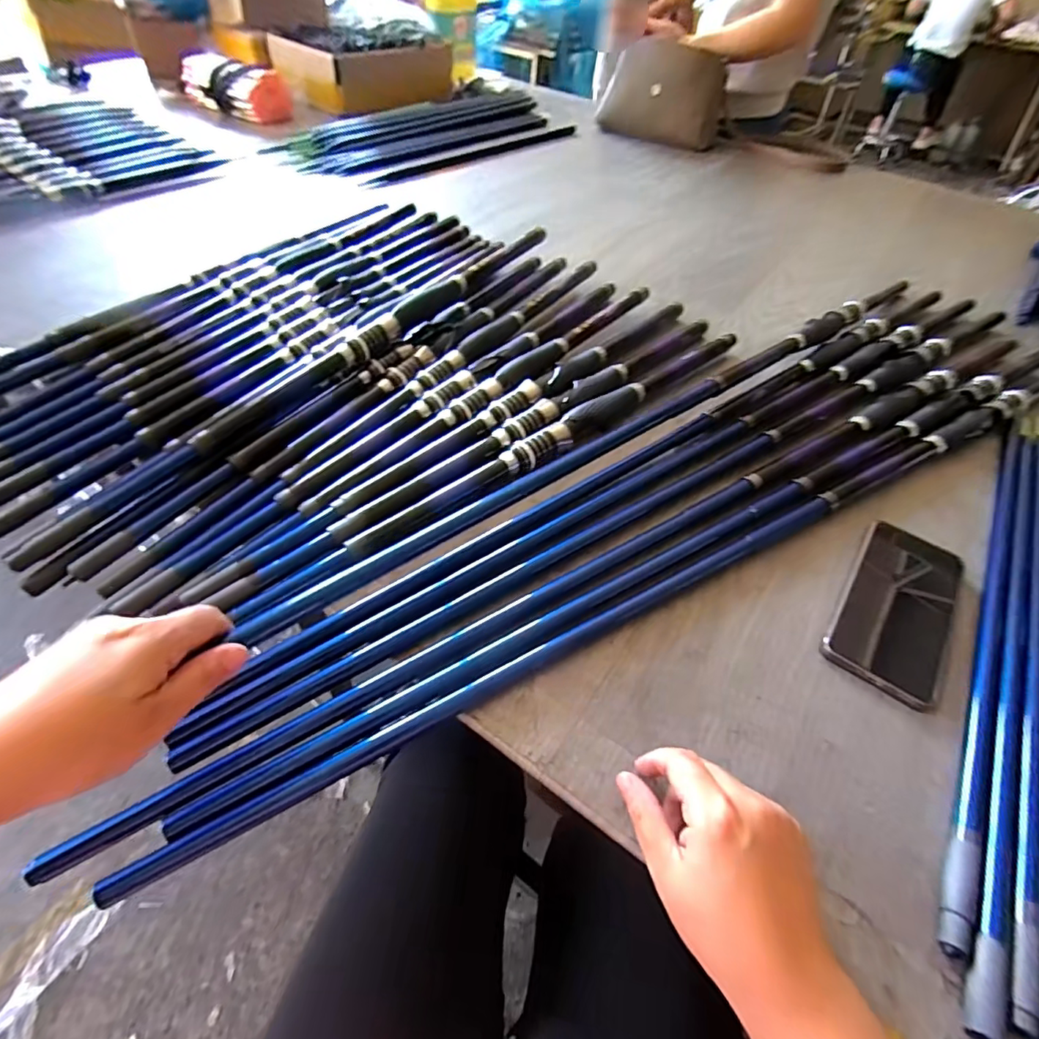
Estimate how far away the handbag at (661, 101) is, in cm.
121.2
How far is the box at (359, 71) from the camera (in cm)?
131.0
